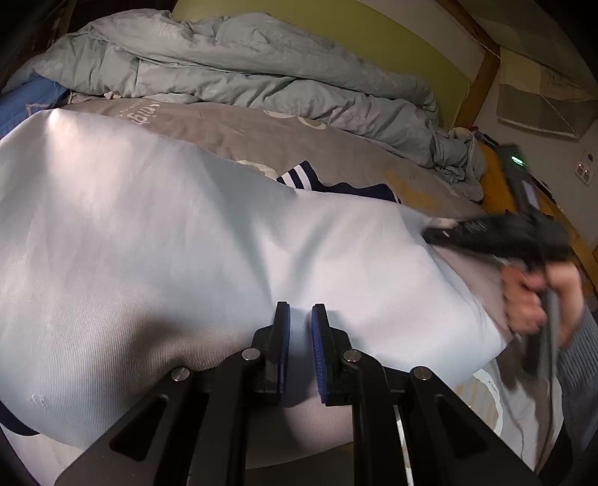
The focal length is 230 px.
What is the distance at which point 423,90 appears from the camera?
2.096 ft

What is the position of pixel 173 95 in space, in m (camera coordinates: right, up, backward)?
(-0.269, 0.337, -0.352)

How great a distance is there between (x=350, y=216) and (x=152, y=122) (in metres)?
0.35

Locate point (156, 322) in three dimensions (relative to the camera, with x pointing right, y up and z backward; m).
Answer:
(-0.053, -0.026, -0.071)

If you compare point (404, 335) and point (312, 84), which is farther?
point (312, 84)

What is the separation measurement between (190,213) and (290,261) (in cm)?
6.3

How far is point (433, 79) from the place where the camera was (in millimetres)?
737

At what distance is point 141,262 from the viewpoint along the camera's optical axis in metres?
0.08

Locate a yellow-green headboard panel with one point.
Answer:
(374, 45)

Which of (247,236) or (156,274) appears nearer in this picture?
(156,274)

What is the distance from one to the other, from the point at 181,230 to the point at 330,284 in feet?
0.29

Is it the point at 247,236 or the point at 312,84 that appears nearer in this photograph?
the point at 247,236

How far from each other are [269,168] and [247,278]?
0.19 meters

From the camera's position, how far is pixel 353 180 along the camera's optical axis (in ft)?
1.02

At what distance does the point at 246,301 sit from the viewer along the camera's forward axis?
10.9 centimetres

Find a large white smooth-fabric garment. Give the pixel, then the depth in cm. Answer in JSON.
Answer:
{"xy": [168, 232], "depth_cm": 9.3}

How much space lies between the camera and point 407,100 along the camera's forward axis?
0.59 m

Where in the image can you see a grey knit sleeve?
(583, 359)

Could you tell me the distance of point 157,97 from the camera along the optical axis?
1.133 ft

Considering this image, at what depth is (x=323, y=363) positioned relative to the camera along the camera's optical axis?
75 mm

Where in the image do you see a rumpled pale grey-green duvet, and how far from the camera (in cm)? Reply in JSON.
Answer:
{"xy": [239, 64], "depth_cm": 36.1}
